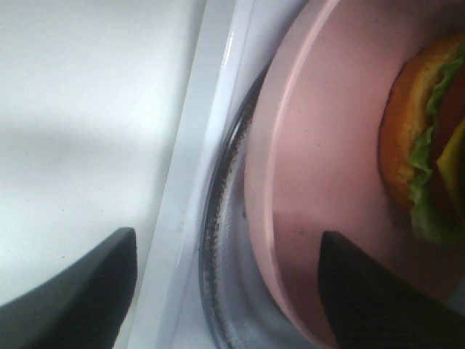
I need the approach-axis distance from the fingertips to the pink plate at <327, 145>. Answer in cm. Roughly 7 centimeters ahead of the tips.
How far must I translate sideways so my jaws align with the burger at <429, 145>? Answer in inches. 4 inches to the right, approximately.
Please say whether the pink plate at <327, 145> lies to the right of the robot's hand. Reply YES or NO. YES
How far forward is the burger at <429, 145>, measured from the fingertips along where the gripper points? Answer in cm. 6 centimeters from the fingertips.
